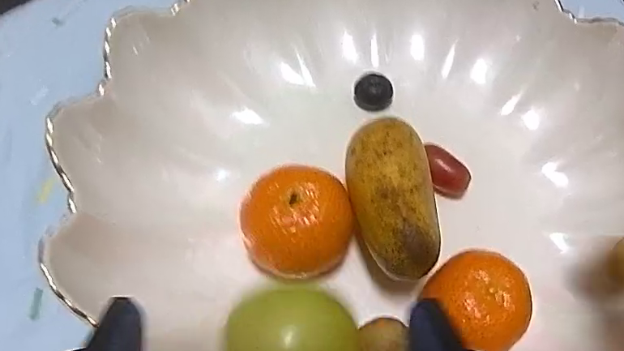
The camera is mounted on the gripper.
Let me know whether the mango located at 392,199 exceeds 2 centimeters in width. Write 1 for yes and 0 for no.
1
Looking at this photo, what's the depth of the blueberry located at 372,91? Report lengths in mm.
256 millimeters
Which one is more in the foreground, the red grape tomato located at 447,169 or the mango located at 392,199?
the mango
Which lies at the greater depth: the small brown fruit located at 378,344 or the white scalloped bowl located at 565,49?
the white scalloped bowl
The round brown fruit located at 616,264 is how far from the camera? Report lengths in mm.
185 millimeters
